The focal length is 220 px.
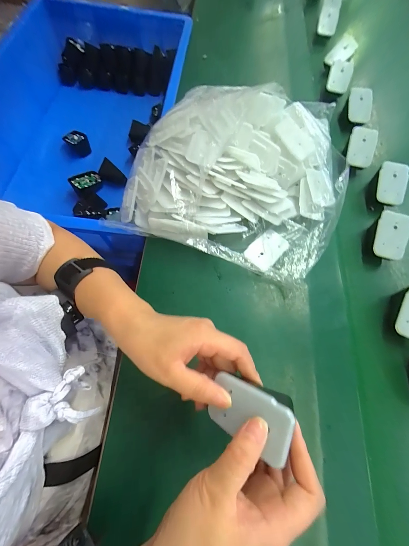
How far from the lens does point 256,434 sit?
158mm

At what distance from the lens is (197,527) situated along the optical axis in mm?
139

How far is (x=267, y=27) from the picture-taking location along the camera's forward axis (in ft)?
1.842

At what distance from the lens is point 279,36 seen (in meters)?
0.590

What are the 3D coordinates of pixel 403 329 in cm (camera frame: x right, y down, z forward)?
(25.2, 7.1, 27.9)

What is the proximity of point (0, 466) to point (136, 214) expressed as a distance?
0.943 ft

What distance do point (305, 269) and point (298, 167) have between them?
0.547ft

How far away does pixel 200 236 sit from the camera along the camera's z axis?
1.028ft

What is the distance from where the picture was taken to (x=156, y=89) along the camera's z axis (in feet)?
1.987

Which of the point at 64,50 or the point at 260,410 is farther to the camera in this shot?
the point at 64,50

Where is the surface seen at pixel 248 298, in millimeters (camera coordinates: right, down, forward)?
(64, 36, 316)

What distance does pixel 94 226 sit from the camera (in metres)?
0.333

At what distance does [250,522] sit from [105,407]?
0.722 feet

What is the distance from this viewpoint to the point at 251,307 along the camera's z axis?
0.318 m

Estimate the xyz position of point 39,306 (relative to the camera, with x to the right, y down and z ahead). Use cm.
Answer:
(-14.6, 2.9, 19.5)

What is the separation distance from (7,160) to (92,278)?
134.9 cm

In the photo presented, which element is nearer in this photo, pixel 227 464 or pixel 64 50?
pixel 227 464

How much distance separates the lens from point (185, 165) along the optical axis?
1.044 ft

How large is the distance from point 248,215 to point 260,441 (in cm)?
27.7

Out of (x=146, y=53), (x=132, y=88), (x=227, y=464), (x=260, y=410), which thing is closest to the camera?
(x=227, y=464)

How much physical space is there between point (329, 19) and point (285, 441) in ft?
2.603

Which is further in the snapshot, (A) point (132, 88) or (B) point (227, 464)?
(A) point (132, 88)

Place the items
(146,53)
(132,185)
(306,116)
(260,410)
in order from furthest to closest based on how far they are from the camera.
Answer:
(146,53)
(306,116)
(132,185)
(260,410)
